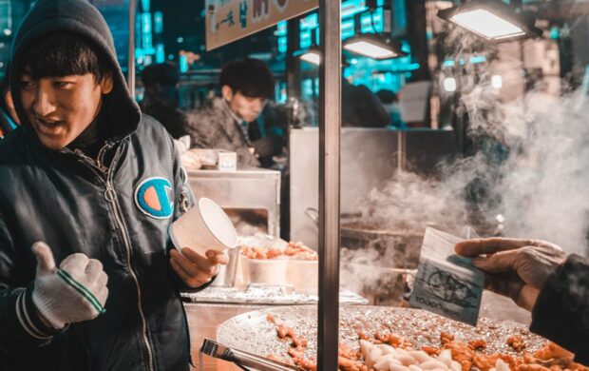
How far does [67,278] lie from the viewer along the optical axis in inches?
46.2

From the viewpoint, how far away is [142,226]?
163 cm

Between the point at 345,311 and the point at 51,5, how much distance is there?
181cm

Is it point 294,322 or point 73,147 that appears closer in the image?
point 73,147

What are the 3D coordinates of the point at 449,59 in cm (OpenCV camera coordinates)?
(184, -149, 588)

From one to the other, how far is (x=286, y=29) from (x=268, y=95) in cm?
106

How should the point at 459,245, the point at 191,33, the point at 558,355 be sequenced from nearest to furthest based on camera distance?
the point at 459,245
the point at 558,355
the point at 191,33

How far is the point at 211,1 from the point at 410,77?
5.08 metres

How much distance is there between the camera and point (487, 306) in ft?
9.32

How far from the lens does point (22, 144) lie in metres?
1.54

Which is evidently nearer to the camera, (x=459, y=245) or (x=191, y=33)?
(x=459, y=245)

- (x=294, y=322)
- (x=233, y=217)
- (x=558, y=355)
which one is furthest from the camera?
(x=233, y=217)

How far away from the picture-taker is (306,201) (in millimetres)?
5164

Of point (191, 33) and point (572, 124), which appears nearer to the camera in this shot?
point (572, 124)

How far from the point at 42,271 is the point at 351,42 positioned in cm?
443

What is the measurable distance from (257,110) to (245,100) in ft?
0.73

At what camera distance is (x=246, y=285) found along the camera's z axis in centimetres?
303

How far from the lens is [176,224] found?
4.89 ft

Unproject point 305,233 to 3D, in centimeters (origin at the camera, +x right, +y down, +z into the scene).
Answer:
(12, 51, 523)

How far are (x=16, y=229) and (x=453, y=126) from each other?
5082 millimetres

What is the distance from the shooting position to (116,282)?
1546 millimetres

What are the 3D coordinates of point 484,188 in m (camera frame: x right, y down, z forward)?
(1.84, 0.03, 4.79)

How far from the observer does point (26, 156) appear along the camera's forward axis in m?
1.51
